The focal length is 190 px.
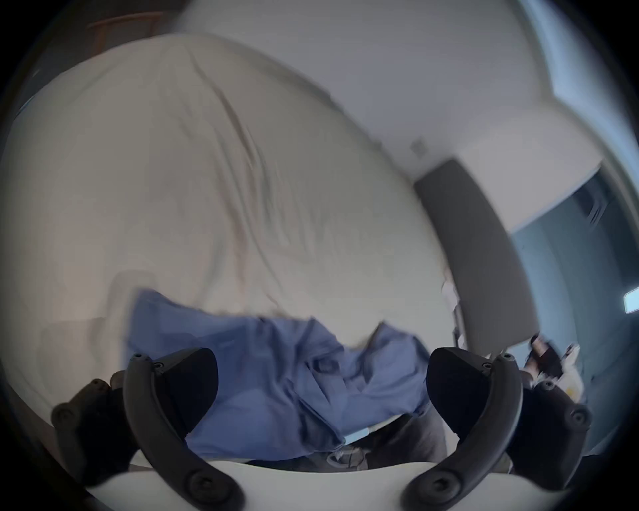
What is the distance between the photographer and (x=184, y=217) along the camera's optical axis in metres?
0.168

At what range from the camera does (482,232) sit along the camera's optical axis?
94.1 centimetres

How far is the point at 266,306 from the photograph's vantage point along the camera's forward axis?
0.203m

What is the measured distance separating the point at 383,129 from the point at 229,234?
1.436 meters

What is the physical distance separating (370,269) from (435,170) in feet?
4.988

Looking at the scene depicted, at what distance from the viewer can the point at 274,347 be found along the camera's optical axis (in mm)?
178

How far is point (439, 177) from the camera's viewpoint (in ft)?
4.285

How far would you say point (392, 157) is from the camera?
1358mm

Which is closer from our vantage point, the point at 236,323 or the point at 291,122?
the point at 236,323

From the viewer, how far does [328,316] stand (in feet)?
0.870

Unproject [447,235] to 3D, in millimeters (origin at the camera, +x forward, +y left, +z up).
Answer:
(1150, -905, 149)

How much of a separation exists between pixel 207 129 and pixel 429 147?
1.628 metres

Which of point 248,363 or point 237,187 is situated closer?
point 248,363

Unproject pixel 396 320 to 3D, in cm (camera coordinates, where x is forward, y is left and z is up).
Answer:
(41.0, -18.3, -15.3)

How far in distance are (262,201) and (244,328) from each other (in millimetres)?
179

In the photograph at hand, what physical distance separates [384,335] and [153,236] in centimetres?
38.7

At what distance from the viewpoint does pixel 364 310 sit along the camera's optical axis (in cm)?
33.5

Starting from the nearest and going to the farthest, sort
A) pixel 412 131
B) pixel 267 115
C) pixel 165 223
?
pixel 165 223
pixel 267 115
pixel 412 131

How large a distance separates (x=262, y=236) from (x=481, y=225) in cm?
137.2

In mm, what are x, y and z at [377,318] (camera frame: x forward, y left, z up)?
(355, -115, -125)

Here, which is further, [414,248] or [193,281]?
[414,248]

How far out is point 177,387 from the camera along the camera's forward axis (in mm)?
43

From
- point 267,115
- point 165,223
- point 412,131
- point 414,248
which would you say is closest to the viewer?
point 165,223
